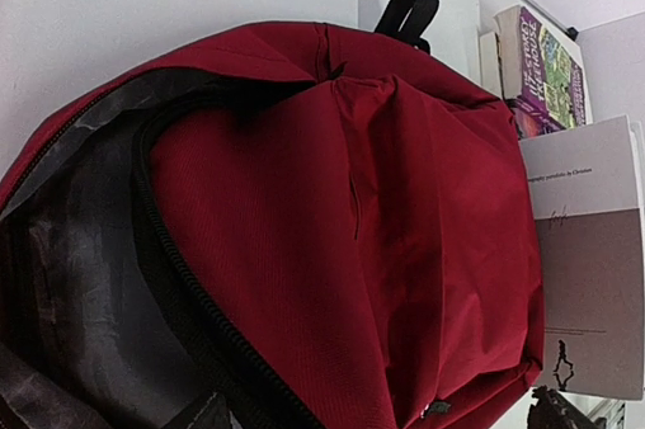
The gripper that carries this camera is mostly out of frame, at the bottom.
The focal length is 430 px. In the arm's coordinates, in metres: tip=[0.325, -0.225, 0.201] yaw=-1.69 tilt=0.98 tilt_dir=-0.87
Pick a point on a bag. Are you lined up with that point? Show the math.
Bag: pixel (206, 232)
Spot straight below the gripper: (166, 330)
Gap right in the picture: about -0.008 m (measured in the arm's xy plane; from this camera angle, the point appears right of the landing spot)
Gap up in the picture: about 0.049 m
Picture right, in the arm's axes = (cos(yaw), sin(yaw)) = (cos(-1.69), sin(-1.69)) = (-0.119, -0.993)
Picture up, in the arm's axes = (-sin(yaw), cos(yaw)) = (0.993, -0.119)
Move = gap right * picture right + gap up * picture up = -0.008 * (-0.119, -0.993) + 0.049 * (0.993, -0.119) = (0.050, 0.002) m
New position = tip + move = (0.325, -0.225) + (0.050, 0.002) = (0.375, -0.223) m
Length of the move = sqrt(0.050^2 + 0.002^2) = 0.050 m
Lined up (within 0.02 m)? 0.050 >= 0.02, so no
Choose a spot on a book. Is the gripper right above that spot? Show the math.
Book: pixel (587, 175)
Spot straight below the gripper: (166, 330)
Gap right in the picture: about 0.333 m
Gap up in the picture: about 0.128 m
Picture right, in the arm's axes = (cos(yaw), sin(yaw)) = (cos(-1.69), sin(-1.69)) = (-0.119, -0.993)
Picture up, in the arm's axes = (-sin(yaw), cos(yaw)) = (0.993, -0.119)
Move = gap right * picture right + gap up * picture up = 0.333 * (-0.119, -0.993) + 0.128 * (0.993, -0.119) = (0.087, -0.346) m
New position = tip + move = (0.325, -0.225) + (0.087, -0.346) = (0.412, -0.571) m
Length of the move = sqrt(0.087^2 + (-0.346)^2) = 0.357 m
Lined up (within 0.02 m)? 0.357 >= 0.02, so no
